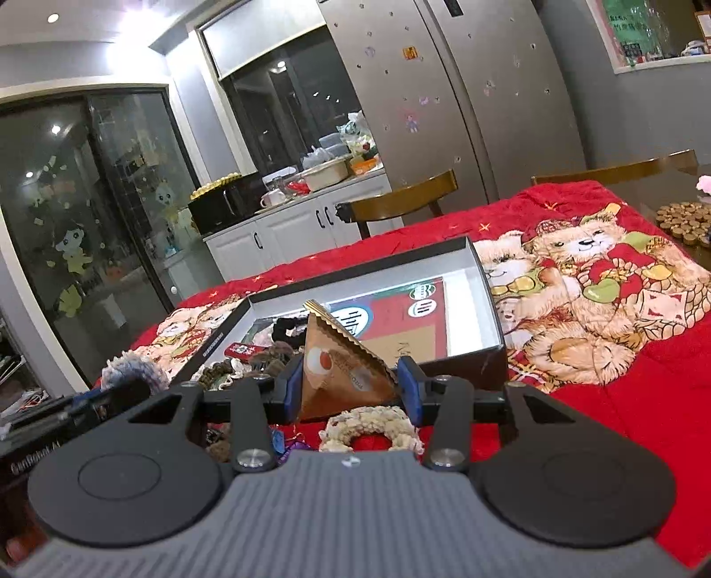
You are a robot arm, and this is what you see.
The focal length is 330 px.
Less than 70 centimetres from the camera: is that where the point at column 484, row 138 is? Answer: no
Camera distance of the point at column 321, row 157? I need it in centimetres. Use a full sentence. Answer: From where the picture was taken, the point at column 321, row 157 is about 187.7 centimetres away.
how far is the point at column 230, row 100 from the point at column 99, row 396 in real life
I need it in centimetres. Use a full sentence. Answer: The point at column 99, row 396 and the point at column 230, row 100 sit about 264.6 centimetres from each other.
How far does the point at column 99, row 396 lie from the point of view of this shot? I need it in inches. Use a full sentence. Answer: The depth of the point at column 99, row 396 is 5.9 inches.
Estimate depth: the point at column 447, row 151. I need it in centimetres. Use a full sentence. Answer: The point at column 447, row 151 has a depth from the camera of 130.4 centimetres.
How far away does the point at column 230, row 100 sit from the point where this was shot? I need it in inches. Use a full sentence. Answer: The point at column 230, row 100 is at a depth of 86.1 inches.
